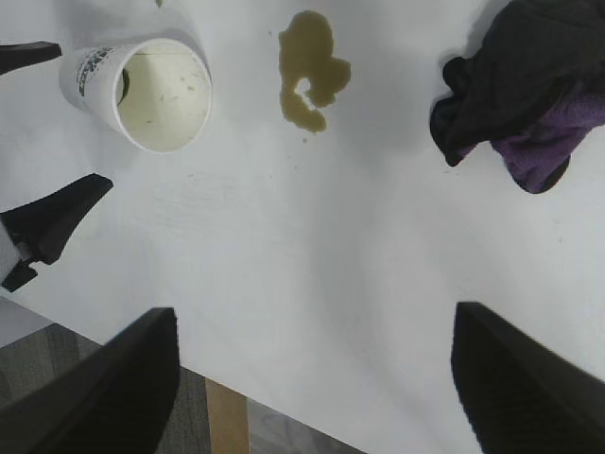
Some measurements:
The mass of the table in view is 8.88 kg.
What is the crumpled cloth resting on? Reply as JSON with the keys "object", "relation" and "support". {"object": "crumpled cloth", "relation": "on", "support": "white table"}
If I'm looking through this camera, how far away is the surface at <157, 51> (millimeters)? 394
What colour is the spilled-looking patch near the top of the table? Brownish yellow
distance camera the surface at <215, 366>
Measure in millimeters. 480
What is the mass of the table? 8.88 kg
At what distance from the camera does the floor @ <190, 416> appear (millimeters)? 1803
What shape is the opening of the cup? The cup's opening is round.
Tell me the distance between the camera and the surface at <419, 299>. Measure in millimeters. 351
